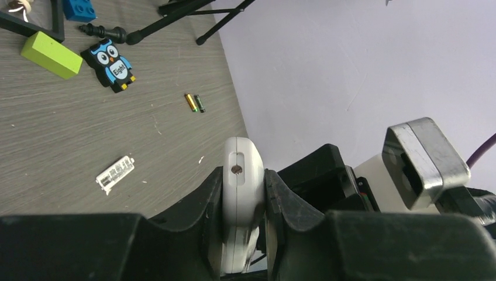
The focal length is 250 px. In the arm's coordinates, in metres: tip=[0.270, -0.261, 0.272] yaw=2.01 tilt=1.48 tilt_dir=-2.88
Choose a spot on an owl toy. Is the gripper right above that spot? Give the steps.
Owl toy: at (110, 65)
Spot straight below the gripper: (15, 215)
Offset right in the picture: about 0.025 m
Offset up in the picture: about 0.214 m
Picture right, in the arm's axes = (cos(yaw), sin(yaw)) = (cos(2.01), sin(2.01)) = (-0.425, 0.905)
Picture up, in the arm's axes = (-sin(yaw), cos(yaw)) = (-0.905, -0.425)
Move = offset right * picture right + offset up * picture up = 0.025 * (-0.425, 0.905) + 0.214 * (-0.905, -0.425) = (-0.204, -0.068) m
Goal = tip + move = (0.270, -0.261) + (-0.204, -0.068) = (0.066, -0.329) m
Length of the move = sqrt((-0.204)^2 + (-0.068)^2) = 0.215 m
Lined up (within 0.02 m)? 0.215 >= 0.02, so no
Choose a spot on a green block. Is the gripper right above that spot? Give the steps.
Green block: at (44, 51)
Spot straight below the gripper: (15, 215)
Offset right in the picture: about -0.050 m (as if seen from straight overhead; perspective puts the point's pixel right of the landing spot)
Offset up in the picture: about 0.166 m
Picture right, in the arm's axes = (cos(yaw), sin(yaw)) = (cos(2.01), sin(2.01)) = (-0.425, 0.905)
Picture up, in the arm's axes = (-sin(yaw), cos(yaw)) = (-0.905, -0.425)
Move = offset right * picture right + offset up * picture up = -0.050 * (-0.425, 0.905) + 0.166 * (-0.905, -0.425) = (-0.129, -0.116) m
Goal = tip + move = (0.270, -0.261) + (-0.129, -0.116) = (0.141, -0.377) m
Length of the move = sqrt((-0.129)^2 + (-0.116)^2) = 0.173 m
Lined up (within 0.02 m)? 0.173 >= 0.02, so no
